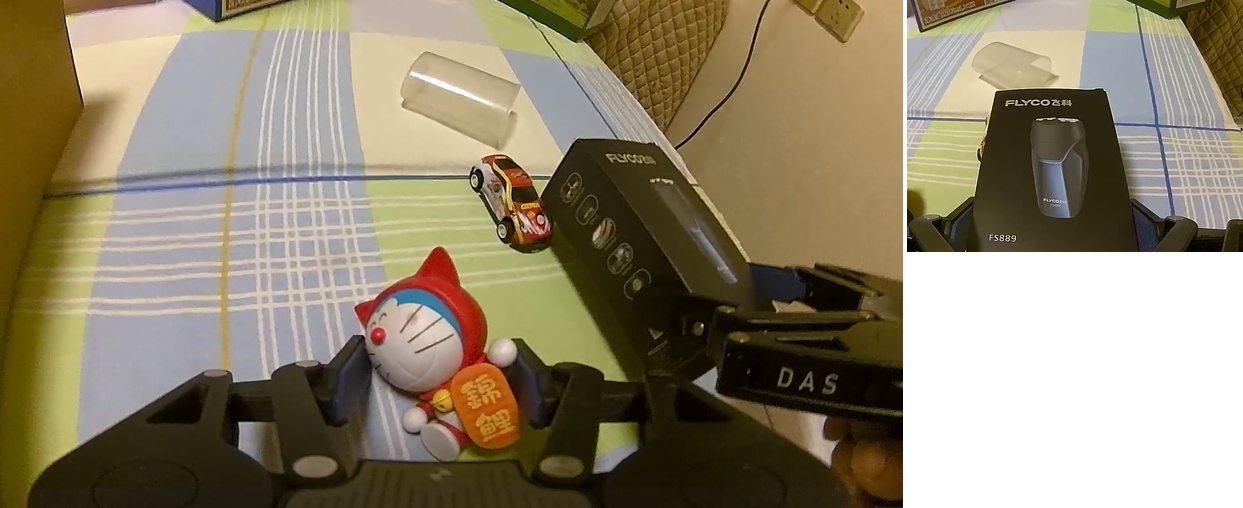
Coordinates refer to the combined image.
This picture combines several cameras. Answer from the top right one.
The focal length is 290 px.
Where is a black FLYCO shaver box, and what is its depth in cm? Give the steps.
Pixel: (1054, 172)
Opposite edges: (977, 179), (1126, 179)
Span in the image = 1126 - 977 = 149 px
True span ~ 6.9 cm
Depth = focal length * true span / span in the image = 290 * 6.9 / 149 = 13.4 cm
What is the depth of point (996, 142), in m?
0.148
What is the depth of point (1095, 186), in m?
0.129
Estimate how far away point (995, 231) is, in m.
0.113
